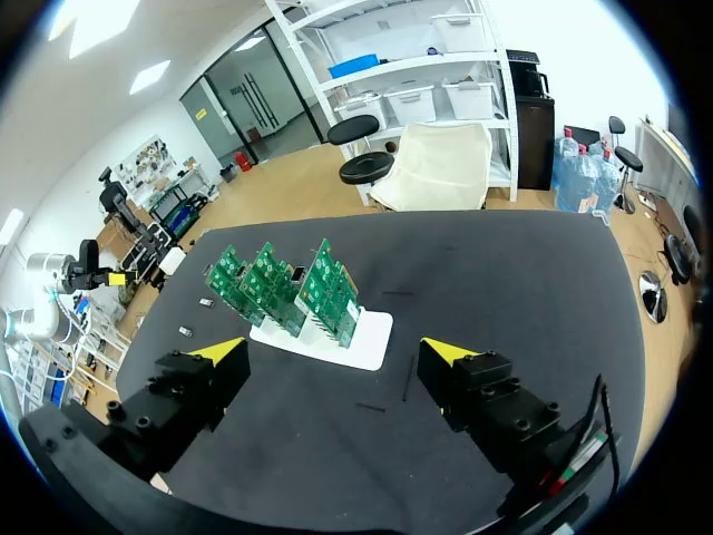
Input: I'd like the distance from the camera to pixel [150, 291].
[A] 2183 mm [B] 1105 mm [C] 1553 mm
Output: A
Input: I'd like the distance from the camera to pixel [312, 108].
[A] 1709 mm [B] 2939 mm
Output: B
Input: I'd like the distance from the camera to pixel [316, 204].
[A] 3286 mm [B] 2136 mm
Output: B
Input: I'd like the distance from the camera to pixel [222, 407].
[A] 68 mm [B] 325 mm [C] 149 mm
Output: A
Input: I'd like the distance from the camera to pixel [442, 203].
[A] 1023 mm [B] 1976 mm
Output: A
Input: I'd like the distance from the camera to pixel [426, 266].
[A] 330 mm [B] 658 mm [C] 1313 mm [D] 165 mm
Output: A
